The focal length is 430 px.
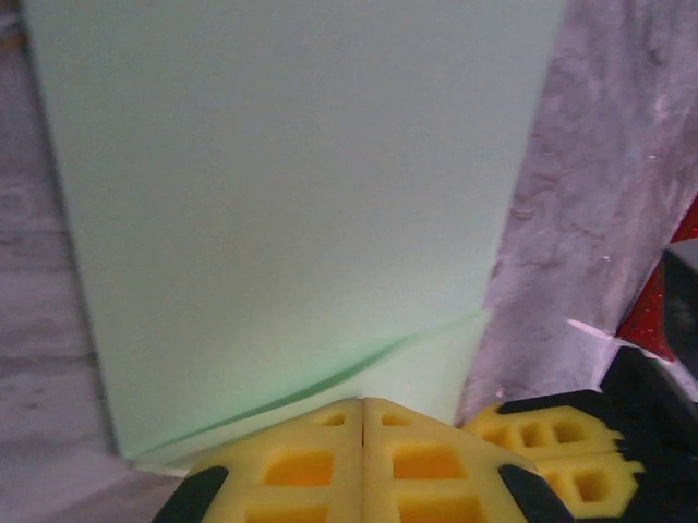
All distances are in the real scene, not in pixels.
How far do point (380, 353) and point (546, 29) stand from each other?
0.091 metres

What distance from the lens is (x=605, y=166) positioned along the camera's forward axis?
17.2cm

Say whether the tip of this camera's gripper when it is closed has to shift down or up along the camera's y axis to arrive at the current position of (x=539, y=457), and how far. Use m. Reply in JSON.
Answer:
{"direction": "down", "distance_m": 0.029}

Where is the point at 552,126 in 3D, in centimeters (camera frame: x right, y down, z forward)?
(5.9, -4.0, 12.6)

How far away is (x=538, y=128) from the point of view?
0.396 feet

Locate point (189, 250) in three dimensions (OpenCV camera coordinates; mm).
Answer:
(-24, -2, 61)

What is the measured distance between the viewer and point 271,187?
0.067 m

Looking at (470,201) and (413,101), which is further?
(470,201)

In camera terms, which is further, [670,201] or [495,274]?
[670,201]

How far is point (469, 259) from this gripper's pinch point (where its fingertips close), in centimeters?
5.4

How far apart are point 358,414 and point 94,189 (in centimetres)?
5.8

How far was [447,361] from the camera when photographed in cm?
13.4

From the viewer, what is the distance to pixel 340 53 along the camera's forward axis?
0.220 feet

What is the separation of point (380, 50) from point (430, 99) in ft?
0.057

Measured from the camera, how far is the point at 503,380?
177 millimetres

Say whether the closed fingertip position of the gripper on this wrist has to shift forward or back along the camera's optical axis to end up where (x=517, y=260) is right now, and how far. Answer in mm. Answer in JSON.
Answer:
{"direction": "forward", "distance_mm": 51}

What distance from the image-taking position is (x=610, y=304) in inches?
10.63

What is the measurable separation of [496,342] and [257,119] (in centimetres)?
12.7

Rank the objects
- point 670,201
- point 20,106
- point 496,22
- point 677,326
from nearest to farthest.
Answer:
1. point 20,106
2. point 496,22
3. point 677,326
4. point 670,201

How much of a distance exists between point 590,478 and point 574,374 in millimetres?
154

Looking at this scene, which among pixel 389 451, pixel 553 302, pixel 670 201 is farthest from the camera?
pixel 670 201

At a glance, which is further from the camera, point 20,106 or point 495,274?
point 495,274

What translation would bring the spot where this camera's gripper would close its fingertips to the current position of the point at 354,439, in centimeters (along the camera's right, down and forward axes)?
(-0.1, -0.5, -2.2)

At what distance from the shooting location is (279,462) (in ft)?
0.234

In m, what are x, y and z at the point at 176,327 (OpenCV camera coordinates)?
(-0.027, 0.010, 0.064)

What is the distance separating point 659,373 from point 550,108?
0.111m

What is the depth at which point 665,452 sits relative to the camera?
0.133m
